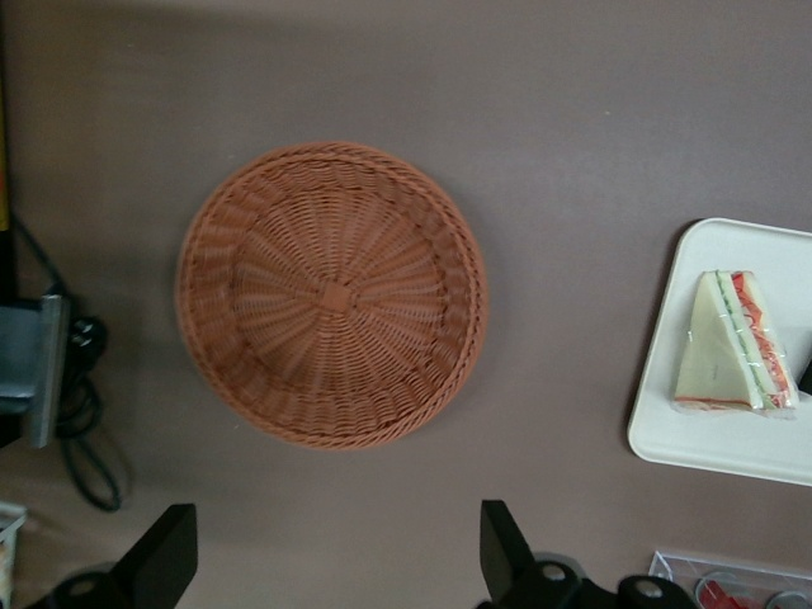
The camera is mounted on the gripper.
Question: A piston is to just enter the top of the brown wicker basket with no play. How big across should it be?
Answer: 272 millimetres

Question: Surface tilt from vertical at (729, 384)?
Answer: 2°

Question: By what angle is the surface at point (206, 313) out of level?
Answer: 59°

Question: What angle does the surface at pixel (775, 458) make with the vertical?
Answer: 89°

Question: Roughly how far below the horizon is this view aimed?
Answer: 79°

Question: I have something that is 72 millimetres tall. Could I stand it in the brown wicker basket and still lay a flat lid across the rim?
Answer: No

